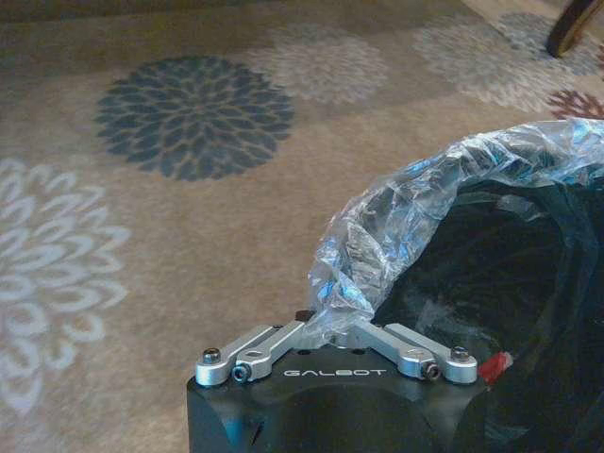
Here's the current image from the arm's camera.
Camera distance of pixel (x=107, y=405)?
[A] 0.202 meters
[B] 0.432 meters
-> B
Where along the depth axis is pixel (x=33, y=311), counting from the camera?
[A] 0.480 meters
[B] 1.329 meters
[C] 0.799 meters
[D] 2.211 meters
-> A
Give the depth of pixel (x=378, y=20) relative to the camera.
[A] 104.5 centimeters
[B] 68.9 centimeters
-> A
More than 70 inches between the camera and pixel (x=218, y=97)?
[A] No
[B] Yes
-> A
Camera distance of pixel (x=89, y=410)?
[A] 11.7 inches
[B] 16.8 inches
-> B
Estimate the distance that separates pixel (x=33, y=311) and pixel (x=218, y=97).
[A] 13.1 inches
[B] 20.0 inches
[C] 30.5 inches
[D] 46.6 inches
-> B
